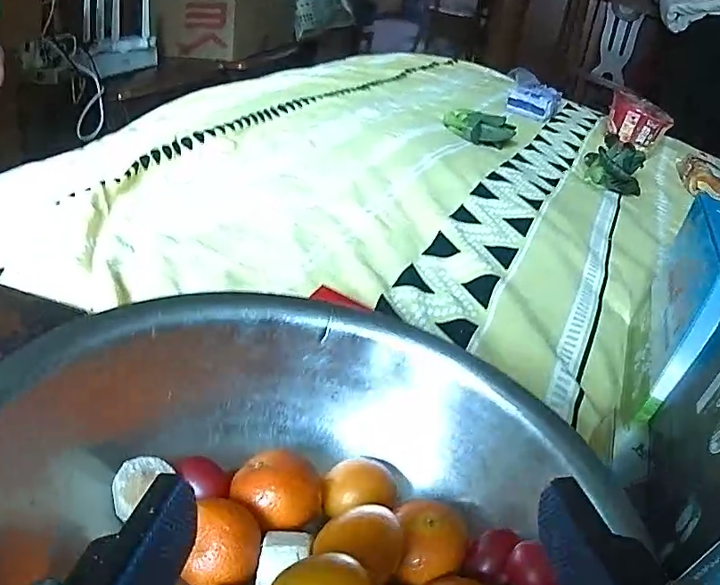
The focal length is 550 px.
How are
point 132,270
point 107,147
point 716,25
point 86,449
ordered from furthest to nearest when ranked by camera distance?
point 716,25
point 107,147
point 132,270
point 86,449

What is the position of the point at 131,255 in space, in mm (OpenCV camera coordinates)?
(-185, -32, 419)

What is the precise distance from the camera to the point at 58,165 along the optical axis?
1.709ft

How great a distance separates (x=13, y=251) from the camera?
390mm

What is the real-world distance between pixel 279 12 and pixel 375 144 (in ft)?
4.172

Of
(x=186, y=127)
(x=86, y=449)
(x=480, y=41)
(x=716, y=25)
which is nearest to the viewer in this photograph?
(x=86, y=449)

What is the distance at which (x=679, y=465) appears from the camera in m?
0.242

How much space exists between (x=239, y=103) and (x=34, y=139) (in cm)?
65.8

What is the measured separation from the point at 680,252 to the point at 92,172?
553 mm

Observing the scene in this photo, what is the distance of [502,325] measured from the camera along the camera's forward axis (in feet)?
1.401

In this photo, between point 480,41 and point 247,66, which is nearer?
point 247,66

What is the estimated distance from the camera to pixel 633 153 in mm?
774

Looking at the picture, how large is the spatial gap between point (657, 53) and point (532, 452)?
1.876 meters

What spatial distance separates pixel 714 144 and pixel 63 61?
1.742 metres

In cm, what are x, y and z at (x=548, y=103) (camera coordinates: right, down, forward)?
(36.5, -37.6, 99.1)

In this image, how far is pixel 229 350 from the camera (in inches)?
10.49

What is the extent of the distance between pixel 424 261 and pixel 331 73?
62.2 centimetres

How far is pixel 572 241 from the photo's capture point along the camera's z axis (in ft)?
1.867

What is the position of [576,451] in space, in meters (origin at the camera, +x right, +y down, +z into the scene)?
(0.102, 0.074, 0.236)

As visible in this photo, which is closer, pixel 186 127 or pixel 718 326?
pixel 718 326

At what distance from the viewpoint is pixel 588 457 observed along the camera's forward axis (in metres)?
0.232

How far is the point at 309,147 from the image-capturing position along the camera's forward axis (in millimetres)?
660

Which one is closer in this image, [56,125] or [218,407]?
[218,407]
